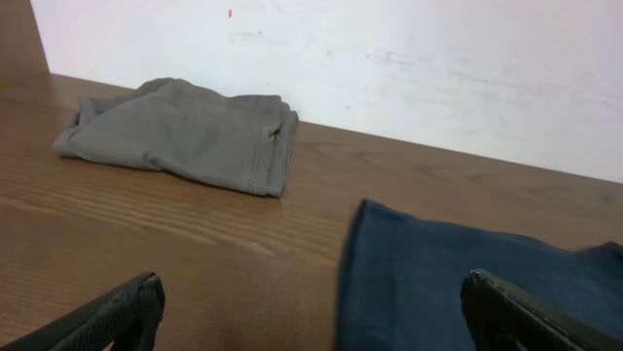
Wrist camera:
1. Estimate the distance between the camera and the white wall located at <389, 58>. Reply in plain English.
523 millimeters, roughly.
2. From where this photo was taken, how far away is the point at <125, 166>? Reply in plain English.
Estimated at 391 millimeters.
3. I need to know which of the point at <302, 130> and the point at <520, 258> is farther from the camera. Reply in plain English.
The point at <302, 130> is the more distant one.
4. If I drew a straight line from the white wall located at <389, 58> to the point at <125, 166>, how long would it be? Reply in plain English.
It's about 425 millimeters.
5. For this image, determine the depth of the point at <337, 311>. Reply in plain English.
Around 273 millimeters.
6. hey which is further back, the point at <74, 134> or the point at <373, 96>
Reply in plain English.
My answer is the point at <373, 96>.
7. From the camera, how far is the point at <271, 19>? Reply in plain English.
The depth is 504 millimeters.
